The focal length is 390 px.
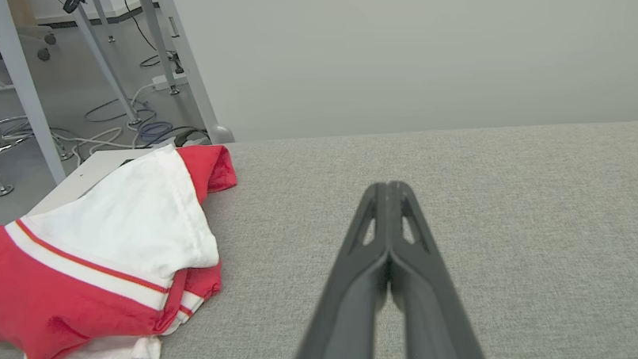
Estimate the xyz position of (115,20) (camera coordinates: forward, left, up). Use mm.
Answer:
(2879, 1435, 1132)

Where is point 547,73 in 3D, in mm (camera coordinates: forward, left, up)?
(572, -366, 172)

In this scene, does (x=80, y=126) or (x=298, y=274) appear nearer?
(x=298, y=274)

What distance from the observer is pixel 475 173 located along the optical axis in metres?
0.357

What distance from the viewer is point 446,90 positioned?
634 millimetres

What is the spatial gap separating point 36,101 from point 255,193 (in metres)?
0.915

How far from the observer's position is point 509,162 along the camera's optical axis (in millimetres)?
365

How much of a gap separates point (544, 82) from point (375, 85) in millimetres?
280

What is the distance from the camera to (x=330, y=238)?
1.056 ft

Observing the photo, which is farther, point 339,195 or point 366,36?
point 366,36

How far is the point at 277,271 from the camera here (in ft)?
1.003

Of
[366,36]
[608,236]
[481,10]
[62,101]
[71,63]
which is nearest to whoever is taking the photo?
[608,236]

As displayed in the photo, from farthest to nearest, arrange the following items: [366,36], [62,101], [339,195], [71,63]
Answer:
[71,63], [62,101], [366,36], [339,195]

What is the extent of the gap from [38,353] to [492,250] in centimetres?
30.3

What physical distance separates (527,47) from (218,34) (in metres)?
0.507

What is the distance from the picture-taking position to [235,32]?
664 millimetres

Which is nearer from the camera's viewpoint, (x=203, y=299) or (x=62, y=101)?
(x=203, y=299)

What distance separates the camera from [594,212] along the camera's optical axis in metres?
0.286

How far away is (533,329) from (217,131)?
0.696 m

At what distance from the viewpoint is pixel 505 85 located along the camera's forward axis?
601 mm

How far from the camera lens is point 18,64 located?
959mm

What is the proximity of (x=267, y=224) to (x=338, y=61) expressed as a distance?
0.391 meters

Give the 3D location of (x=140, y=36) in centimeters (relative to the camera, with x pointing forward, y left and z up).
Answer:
(247.2, 108.1, 87.8)
